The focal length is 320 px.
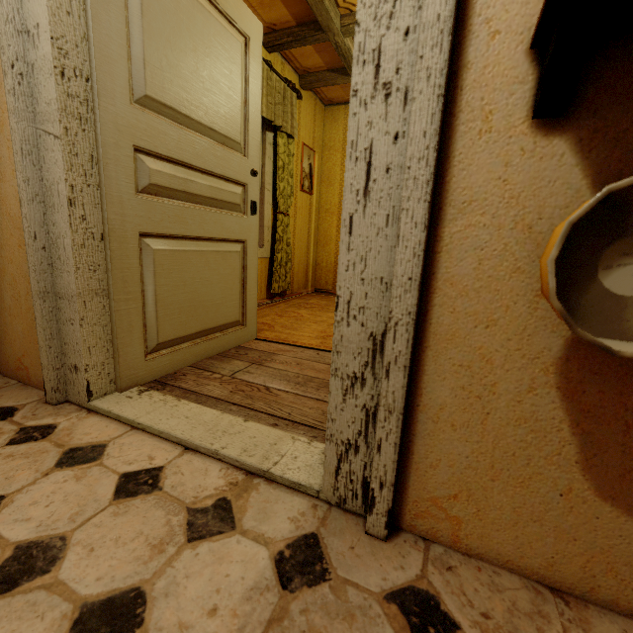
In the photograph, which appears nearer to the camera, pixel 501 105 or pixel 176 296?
pixel 501 105

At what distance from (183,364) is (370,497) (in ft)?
4.42

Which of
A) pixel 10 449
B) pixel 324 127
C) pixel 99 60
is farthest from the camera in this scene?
pixel 324 127

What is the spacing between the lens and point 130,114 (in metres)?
1.34

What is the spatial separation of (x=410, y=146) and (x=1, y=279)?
6.23 ft

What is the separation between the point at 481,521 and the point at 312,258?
474cm

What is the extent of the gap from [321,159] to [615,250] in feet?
17.2

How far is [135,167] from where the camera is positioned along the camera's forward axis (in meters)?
1.42

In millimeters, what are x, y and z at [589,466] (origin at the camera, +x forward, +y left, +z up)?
(671, -580, -318)

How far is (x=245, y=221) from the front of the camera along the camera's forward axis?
2150mm

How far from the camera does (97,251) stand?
132 cm

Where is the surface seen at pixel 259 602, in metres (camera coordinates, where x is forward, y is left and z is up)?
(0.67, 0.12, -0.61)

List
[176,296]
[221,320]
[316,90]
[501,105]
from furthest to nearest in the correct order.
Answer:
[316,90], [221,320], [176,296], [501,105]

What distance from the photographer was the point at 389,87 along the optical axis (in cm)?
69

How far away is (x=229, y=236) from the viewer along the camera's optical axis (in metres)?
2.02

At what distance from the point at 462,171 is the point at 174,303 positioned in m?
1.50

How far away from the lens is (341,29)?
3.05 metres

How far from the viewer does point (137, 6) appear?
4.31 ft

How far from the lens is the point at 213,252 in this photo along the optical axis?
1.91 meters

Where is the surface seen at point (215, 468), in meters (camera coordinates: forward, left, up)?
(1.07, 0.34, -0.51)

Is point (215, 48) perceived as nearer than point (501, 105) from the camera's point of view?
No

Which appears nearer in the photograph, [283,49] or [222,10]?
[222,10]

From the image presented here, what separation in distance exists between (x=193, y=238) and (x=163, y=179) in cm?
34
